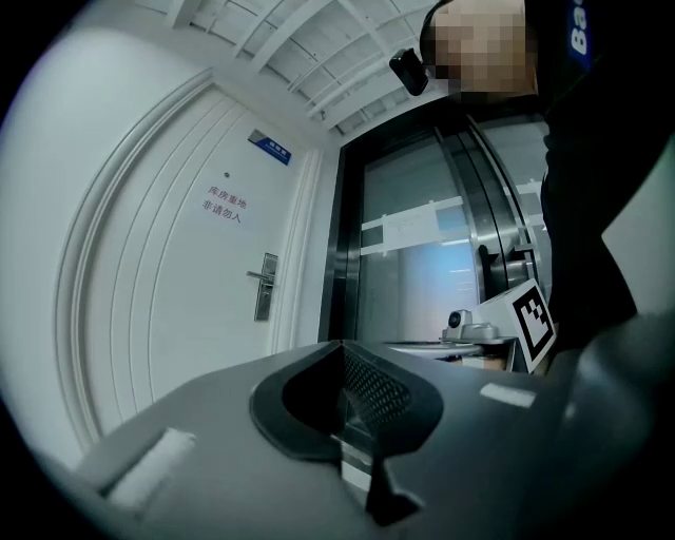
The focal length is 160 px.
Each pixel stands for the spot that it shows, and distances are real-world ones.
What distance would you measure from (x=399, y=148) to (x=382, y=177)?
0.361 meters

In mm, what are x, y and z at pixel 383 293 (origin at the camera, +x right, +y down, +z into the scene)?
(258, 153, 899)

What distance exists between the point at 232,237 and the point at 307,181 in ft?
2.052

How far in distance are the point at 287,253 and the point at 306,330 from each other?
17.49 inches

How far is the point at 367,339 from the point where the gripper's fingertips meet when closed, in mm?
861

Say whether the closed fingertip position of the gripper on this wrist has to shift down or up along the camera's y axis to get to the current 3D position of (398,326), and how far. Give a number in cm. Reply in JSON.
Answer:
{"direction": "down", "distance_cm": 26.3}

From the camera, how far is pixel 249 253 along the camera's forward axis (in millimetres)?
683

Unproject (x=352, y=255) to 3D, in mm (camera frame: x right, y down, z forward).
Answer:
(96, -82, 1098)

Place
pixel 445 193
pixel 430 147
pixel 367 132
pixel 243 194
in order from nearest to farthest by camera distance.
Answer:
pixel 243 194, pixel 445 193, pixel 430 147, pixel 367 132

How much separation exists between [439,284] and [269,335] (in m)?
0.878

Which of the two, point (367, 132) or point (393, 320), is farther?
point (367, 132)

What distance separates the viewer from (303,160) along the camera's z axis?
39.87 inches

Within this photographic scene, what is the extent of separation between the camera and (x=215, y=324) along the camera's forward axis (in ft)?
1.724

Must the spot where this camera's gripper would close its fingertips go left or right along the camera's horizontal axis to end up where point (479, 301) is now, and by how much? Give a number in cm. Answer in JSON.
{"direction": "right", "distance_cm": 63.2}

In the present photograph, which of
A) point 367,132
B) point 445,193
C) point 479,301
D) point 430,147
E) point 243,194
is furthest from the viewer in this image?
point 367,132

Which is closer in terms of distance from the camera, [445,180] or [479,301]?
[479,301]

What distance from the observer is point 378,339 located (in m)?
0.837

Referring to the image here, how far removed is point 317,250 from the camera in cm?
100.3

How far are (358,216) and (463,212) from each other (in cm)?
70.9

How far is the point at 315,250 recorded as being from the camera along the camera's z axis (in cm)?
98.9

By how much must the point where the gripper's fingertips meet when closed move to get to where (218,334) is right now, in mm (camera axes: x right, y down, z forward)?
(-494, 220, 417)

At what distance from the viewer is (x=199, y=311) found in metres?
0.486

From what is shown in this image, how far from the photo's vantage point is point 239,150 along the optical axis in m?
0.643

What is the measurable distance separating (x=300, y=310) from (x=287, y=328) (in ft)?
0.427

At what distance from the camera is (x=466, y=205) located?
71.8 centimetres

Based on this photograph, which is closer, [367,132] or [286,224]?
[286,224]

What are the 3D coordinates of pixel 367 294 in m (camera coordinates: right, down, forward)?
(0.175, 0.167, 0.955)
